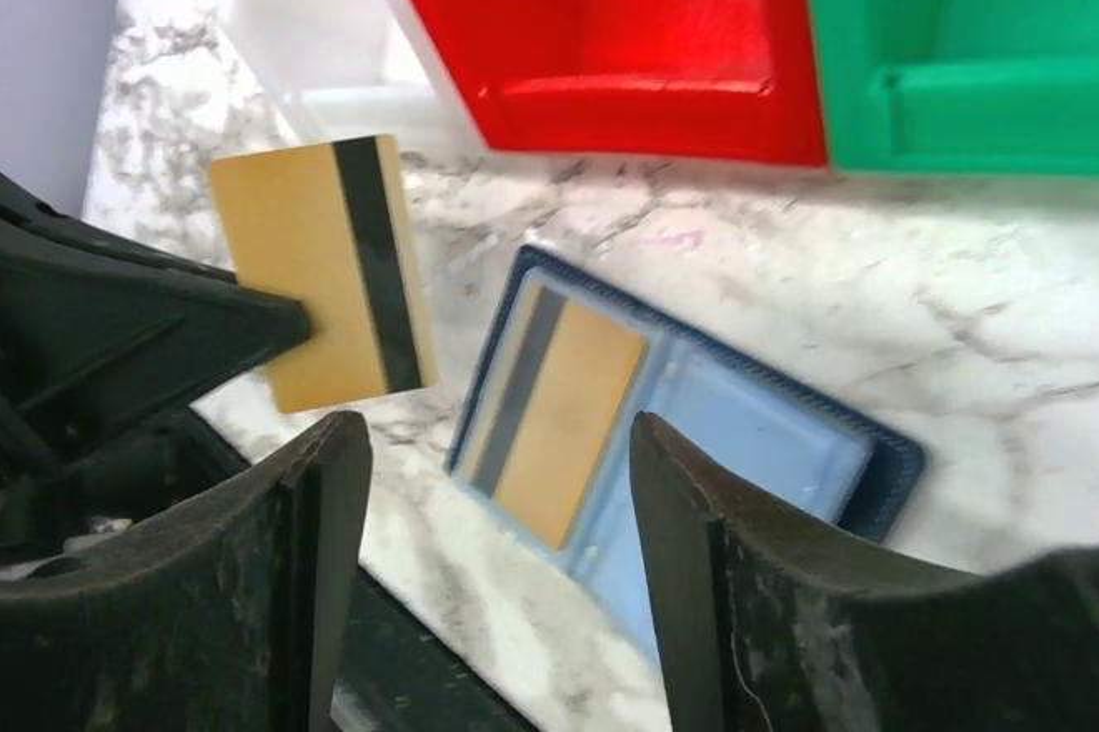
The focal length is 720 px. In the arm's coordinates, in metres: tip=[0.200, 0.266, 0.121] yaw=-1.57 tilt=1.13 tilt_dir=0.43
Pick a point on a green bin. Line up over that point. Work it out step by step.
Green bin: at (961, 15)
Spot straight below the gripper: (710, 418)
Offset right in the picture ≈ 0.071 m
Offset up in the picture ≈ 0.105 m
Picture right, in the arm's axes = (cos(yaw), sin(yaw)) = (cos(-1.57), sin(-1.57)) = (0.001, -1.000)
Picture up, in the arm's axes = (-sin(yaw), cos(yaw)) = (1.000, 0.001)
Move = offset right × picture right + offset up × picture up = 0.071 × (0.001, -1.000) + 0.105 × (1.000, 0.001) = (0.105, -0.071) m
New position = tip + move = (0.200, 0.266) + (0.105, -0.071) = (0.305, 0.195) m
Length of the move = √(0.105² + (-0.071)²) = 0.127 m
Lined up to begin with (within 0.02 m)? 0.127 ≥ 0.02, so no
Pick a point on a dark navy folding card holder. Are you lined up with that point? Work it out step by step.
Dark navy folding card holder: at (588, 358)
Spot straight below the gripper: (710, 418)
Offset right in the picture ≈ -0.046 m
Offset up in the picture ≈ 0.020 m
Picture right, in the arm's axes = (cos(yaw), sin(yaw)) = (cos(-1.57), sin(-1.57)) = (0.001, -1.000)
Picture up, in the arm's axes = (-sin(yaw), cos(yaw)) = (1.000, 0.001)
Move = offset right × picture right + offset up × picture up = -0.046 × (0.001, -1.000) + 0.020 × (1.000, 0.001) = (0.020, 0.046) m
New position = tip + move = (0.200, 0.266) + (0.020, 0.046) = (0.220, 0.312) m
Length of the move = √(0.020² + 0.046²) = 0.050 m
Lined up (within 0.02 m)? 0.050 ≥ 0.02, so no
